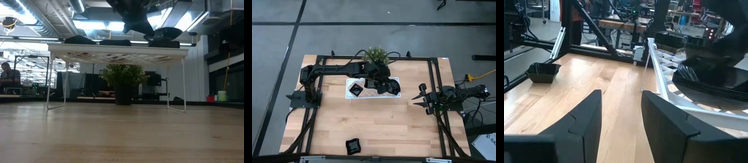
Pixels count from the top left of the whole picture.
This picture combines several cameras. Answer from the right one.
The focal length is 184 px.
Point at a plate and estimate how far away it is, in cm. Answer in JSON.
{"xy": [543, 72], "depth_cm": 54.8}
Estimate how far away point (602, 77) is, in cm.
60.3
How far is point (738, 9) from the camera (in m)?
0.223
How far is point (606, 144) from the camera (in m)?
0.329
